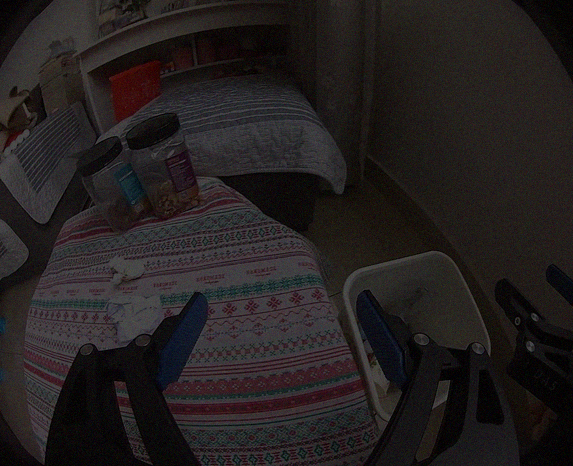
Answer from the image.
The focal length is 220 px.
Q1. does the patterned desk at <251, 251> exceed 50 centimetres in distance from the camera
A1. no

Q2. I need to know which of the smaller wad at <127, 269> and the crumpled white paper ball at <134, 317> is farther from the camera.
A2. the smaller wad

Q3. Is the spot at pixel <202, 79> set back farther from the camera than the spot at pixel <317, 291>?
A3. yes

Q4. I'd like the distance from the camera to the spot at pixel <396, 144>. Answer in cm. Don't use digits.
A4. sixty-six centimetres

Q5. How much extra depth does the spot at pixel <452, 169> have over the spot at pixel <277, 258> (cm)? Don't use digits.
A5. seventeen centimetres

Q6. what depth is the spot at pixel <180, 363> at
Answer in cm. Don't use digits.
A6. seven centimetres

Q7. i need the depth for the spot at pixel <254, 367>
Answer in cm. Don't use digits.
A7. twenty-two centimetres

